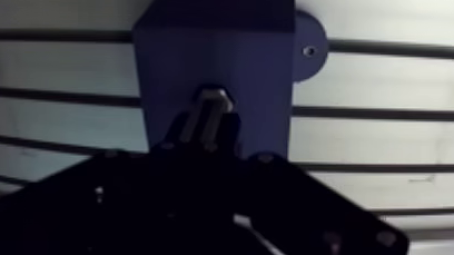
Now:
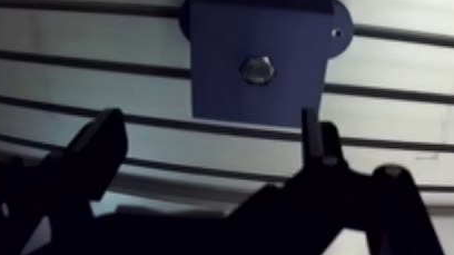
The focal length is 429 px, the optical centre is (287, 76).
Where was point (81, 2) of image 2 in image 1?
[38, 30]
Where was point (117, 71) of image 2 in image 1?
[80, 102]
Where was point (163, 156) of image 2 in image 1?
hidden
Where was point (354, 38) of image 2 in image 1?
[330, 55]
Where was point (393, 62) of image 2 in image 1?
[377, 79]
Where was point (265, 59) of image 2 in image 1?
[220, 91]
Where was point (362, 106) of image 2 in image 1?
[346, 128]
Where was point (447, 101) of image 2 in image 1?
[442, 118]
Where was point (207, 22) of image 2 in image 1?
[153, 49]
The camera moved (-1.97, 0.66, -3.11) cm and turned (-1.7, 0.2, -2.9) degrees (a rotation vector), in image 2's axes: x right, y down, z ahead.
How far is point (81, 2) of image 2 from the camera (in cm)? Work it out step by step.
Match in image 1: (38, 30)
Lens distortion: too large to triangulate
Estimated depth ≈ 29.5 cm
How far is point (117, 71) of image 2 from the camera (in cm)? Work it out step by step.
Match in image 1: (80, 102)
Lens distortion: too large to triangulate
Estimated depth ≈ 32.0 cm
